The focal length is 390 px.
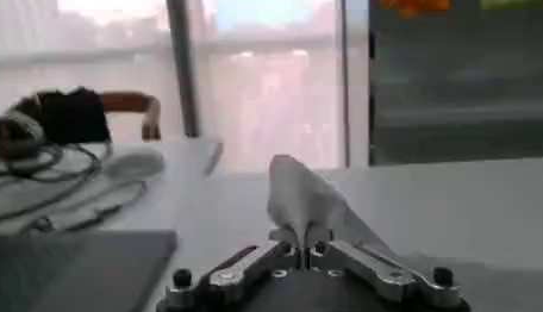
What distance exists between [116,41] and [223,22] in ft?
1.661

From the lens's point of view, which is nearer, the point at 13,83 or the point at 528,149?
the point at 528,149

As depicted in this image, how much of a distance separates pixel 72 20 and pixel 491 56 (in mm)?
1755

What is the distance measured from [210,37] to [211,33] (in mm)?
16

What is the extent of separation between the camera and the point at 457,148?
59.64 inches

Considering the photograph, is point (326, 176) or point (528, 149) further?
point (528, 149)

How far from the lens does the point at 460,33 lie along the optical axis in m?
1.397

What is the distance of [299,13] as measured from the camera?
1.612 m

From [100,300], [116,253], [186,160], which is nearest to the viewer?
[100,300]

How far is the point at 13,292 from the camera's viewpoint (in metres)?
0.381

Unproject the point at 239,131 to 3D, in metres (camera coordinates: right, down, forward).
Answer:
(-0.147, -0.115, 1.827)

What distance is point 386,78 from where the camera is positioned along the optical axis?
146.8 centimetres

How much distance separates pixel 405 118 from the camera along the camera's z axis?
3.682ft

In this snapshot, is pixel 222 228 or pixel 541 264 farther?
pixel 222 228

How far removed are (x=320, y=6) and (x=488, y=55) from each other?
26.36 inches

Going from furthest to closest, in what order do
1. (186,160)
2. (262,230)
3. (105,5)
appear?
(105,5) > (186,160) > (262,230)

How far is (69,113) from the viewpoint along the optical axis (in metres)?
1.541

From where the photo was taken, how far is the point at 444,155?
1.527 m

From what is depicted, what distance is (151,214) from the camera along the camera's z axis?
538 mm

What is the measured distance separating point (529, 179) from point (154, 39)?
1.581 meters

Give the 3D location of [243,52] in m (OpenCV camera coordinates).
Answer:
(-0.123, -0.450, 1.701)

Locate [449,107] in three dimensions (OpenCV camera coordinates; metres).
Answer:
(0.530, -0.144, 1.156)

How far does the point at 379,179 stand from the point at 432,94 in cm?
85.6
